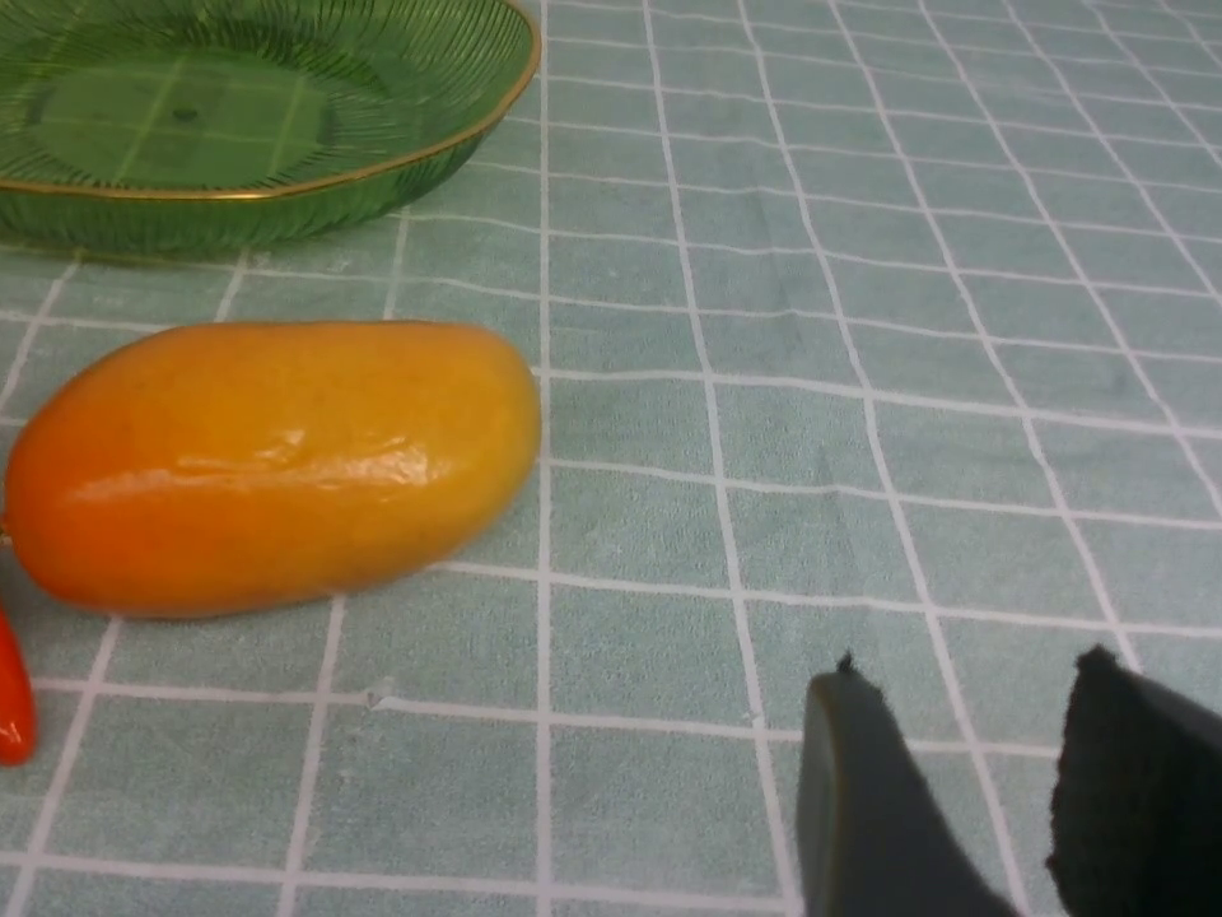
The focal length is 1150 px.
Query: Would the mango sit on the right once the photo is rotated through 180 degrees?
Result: yes
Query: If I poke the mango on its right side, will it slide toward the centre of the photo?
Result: no
